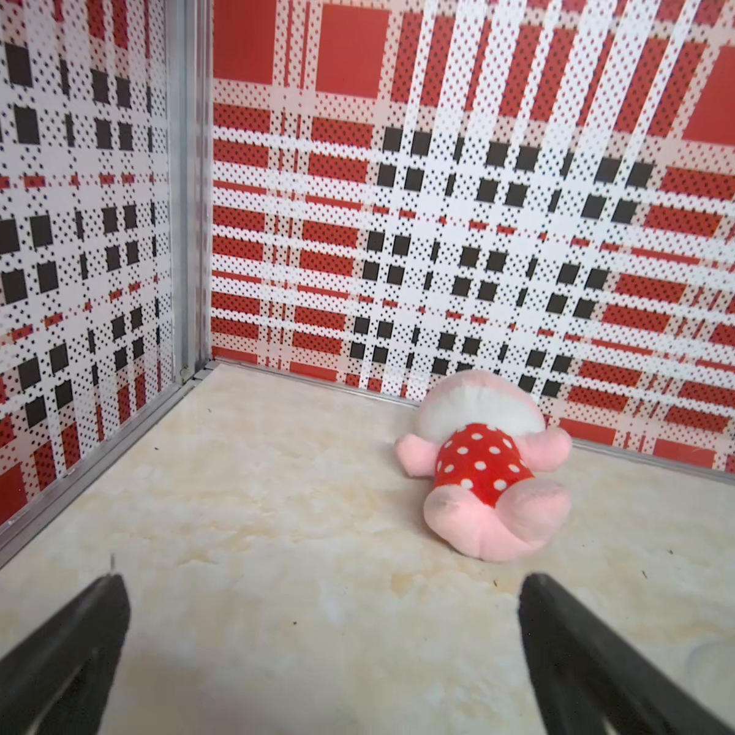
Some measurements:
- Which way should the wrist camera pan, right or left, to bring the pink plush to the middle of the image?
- right
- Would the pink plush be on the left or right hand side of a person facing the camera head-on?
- left
